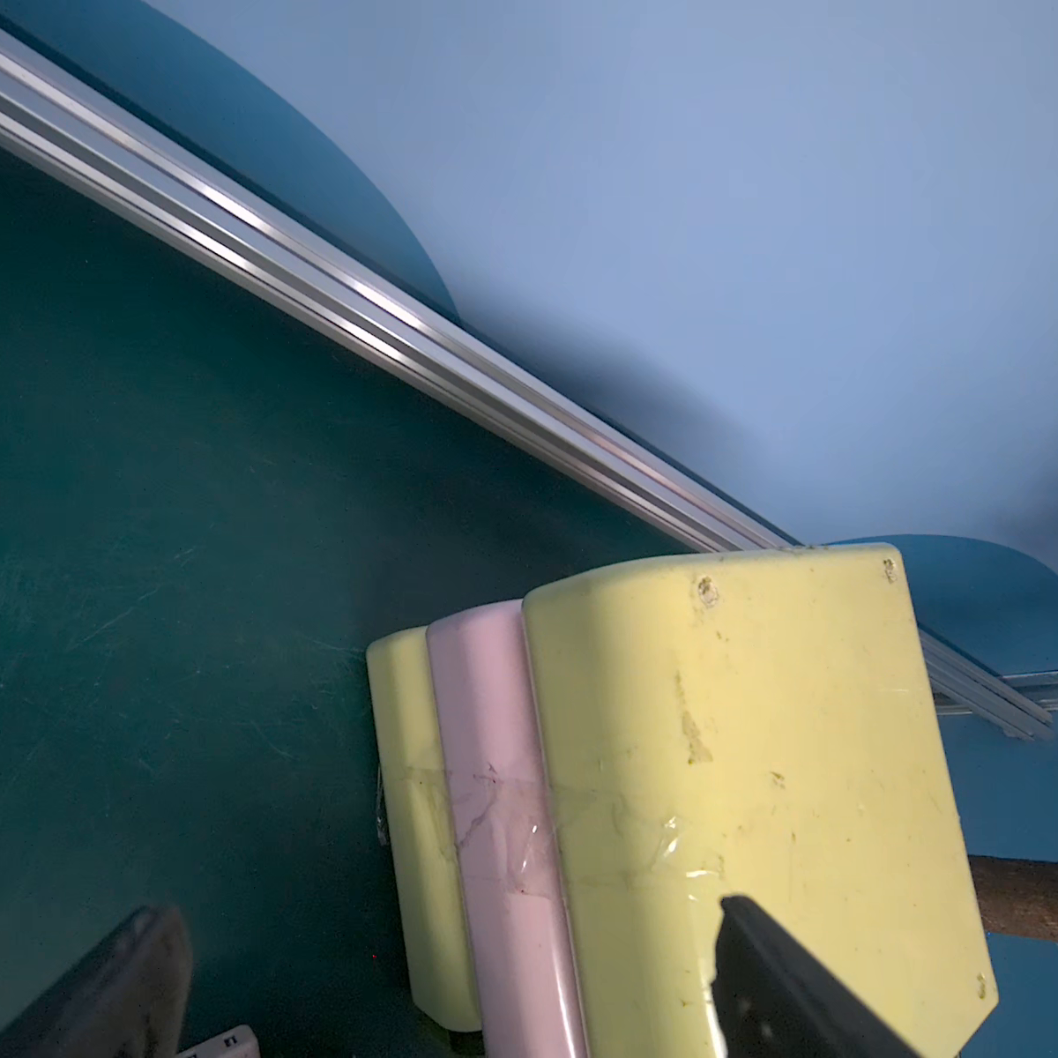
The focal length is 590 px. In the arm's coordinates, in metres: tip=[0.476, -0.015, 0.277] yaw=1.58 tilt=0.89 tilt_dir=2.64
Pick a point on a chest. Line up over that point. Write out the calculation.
Chest: pixel (741, 778)
Spot straight below the gripper: (197, 778)
Offset right in the image ≈ 0.133 m
Offset up in the image ≈ 0.007 m
Image right, in the arm's axes = (cos(yaw), sin(yaw)) = (cos(1.58), sin(1.58)) = (-0.009, 1.000)
Image up, in the arm's axes = (-sin(yaw), cos(yaw)) = (-1.000, -0.009)
Move = offset right · image right + offset up · image up = 0.133 · (-0.009, 1.000) + 0.007 · (-1.000, -0.009) = (-0.008, 0.133) m
Goal = tip + move = (0.476, -0.015) + (-0.008, 0.133) = (0.468, 0.118) m
Length of the move = √((-0.008)² + 0.133²) = 0.133 m
Lined up before moving (within 0.02 m)? 0.133 ≥ 0.02, so no
